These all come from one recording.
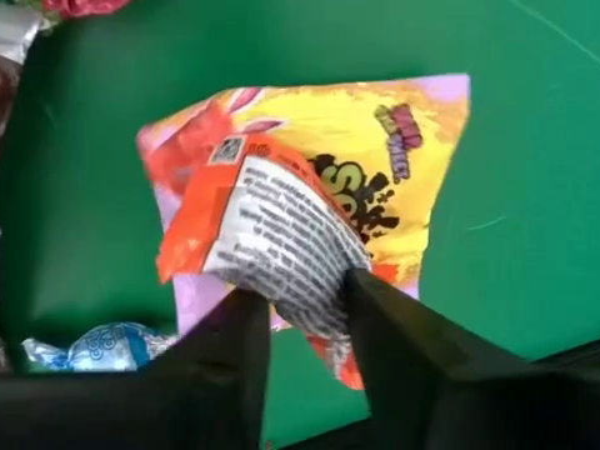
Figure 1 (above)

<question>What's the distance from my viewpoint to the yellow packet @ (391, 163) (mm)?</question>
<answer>104</answer>
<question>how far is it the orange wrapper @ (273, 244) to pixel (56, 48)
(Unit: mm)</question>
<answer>68</answer>
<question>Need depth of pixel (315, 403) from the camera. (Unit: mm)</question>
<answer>161</answer>
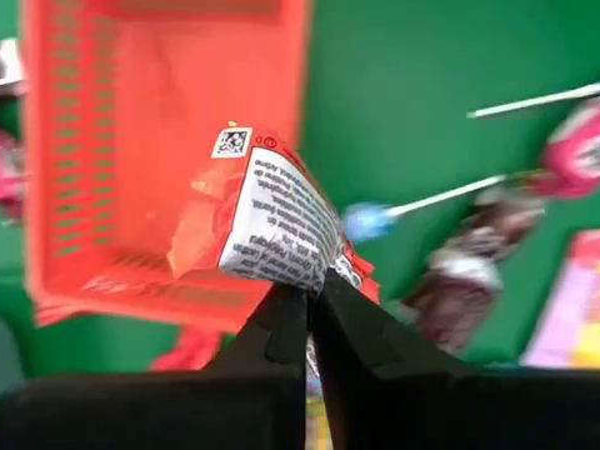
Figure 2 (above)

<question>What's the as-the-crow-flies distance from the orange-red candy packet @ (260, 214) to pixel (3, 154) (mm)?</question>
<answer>200</answer>
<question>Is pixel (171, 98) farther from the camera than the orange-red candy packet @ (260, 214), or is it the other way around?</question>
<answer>pixel (171, 98)</answer>
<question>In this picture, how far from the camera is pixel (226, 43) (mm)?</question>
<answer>203</answer>
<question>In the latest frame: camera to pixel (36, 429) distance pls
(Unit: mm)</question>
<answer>34</answer>
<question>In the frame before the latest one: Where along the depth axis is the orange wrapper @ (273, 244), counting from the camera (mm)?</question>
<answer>89</answer>
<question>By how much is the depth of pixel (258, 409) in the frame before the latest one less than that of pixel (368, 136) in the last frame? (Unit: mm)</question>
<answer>126</answer>
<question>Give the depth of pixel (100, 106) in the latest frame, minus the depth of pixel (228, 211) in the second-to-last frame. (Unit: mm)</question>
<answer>111</answer>
